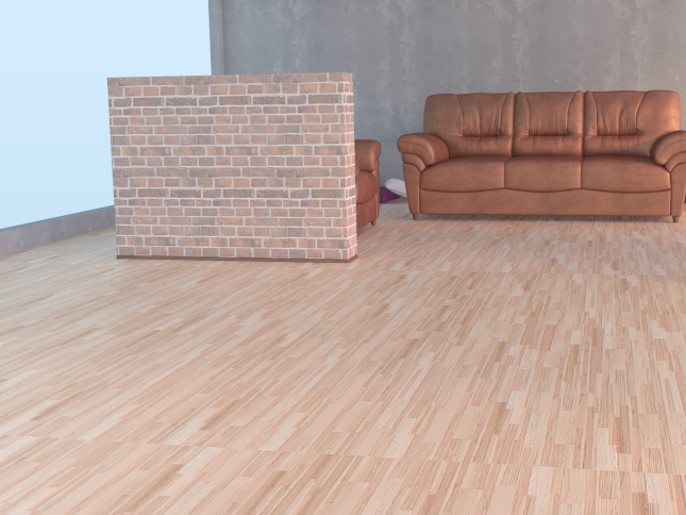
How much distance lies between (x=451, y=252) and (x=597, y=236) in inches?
44.4

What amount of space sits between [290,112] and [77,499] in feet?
11.0

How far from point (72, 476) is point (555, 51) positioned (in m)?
6.90

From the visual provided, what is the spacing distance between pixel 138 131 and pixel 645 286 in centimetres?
298

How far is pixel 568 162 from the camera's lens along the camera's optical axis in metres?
6.78

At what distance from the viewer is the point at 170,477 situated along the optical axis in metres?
2.33

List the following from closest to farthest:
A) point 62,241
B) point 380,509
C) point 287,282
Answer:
point 380,509
point 287,282
point 62,241

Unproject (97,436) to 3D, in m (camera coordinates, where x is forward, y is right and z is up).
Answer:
(2.64, -0.66, -0.48)

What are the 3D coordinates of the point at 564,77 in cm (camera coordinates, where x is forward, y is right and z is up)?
(833, 199, 163)

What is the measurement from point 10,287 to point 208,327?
59.1 inches

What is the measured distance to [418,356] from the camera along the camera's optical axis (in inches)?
131

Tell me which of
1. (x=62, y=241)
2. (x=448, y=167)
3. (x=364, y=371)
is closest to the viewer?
(x=364, y=371)

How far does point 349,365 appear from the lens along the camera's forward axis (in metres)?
3.24

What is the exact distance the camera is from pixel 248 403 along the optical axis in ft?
9.41

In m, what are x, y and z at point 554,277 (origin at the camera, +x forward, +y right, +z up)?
(4.71, 1.07, -0.10)

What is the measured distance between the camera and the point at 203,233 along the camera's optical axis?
18.1 feet

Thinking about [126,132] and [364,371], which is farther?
[126,132]

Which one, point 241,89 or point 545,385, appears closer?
point 545,385

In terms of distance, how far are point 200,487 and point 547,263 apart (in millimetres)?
3240

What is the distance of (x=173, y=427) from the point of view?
106 inches

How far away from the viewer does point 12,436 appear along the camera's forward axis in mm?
2670

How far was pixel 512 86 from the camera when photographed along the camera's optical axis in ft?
27.8
